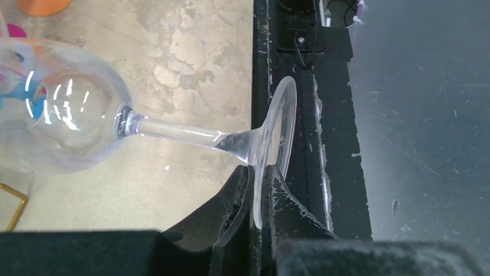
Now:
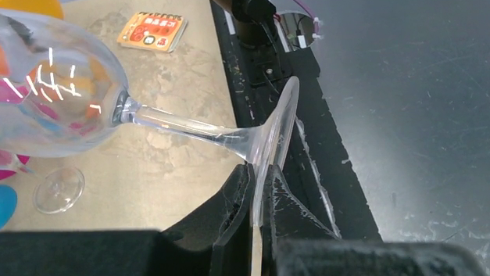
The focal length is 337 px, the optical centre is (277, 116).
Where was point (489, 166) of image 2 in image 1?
out of view
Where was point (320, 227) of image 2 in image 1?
on the gripper
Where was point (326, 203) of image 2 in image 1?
[325, 192]
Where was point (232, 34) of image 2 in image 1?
out of view
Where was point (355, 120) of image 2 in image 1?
[376, 117]
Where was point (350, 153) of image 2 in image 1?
[362, 148]
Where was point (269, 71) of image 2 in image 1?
[300, 40]
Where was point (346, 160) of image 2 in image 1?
[356, 154]
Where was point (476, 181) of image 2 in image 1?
[480, 212]
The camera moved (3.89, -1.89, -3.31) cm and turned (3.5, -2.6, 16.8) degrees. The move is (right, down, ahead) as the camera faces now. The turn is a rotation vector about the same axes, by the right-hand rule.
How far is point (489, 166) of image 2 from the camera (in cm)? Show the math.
Same point in image 1: out of view, so can't triangulate
Depth ≈ 42.1 cm
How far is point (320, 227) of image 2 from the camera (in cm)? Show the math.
Same point in image 1: it moves with the camera, so can't triangulate
Depth ≈ 8.0 cm
